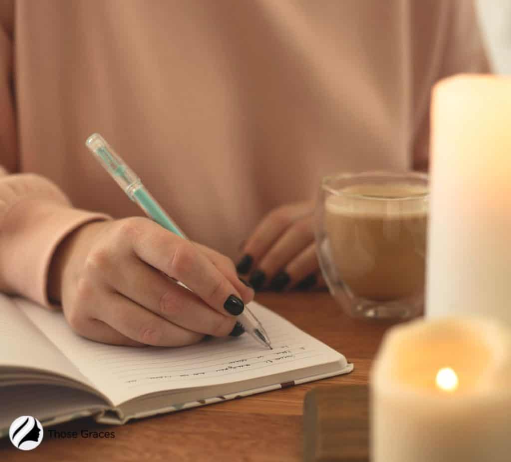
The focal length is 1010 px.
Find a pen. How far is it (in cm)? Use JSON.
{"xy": [157, 214], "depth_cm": 54.6}
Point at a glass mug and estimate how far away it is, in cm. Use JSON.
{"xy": [374, 242], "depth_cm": 55.3}
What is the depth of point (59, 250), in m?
0.575
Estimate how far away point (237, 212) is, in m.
0.763
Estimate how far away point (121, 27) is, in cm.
70.9
